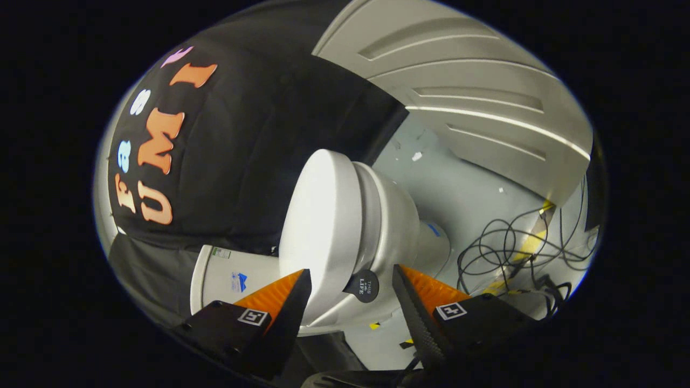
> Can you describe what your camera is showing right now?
My gripper's black and orange fingers are in front of a white toilet, with a black cloth bearing colourful letters on one side and a grey ribbed panel and tangled cables on the other.
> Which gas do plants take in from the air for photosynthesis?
Carbon dioxide
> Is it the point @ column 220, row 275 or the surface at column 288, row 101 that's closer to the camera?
the point @ column 220, row 275
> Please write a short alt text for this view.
A wide-angle view of a gripper reaching towards a white toilet beside a black cloth backdrop.
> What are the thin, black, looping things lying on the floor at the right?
Tangled black cables
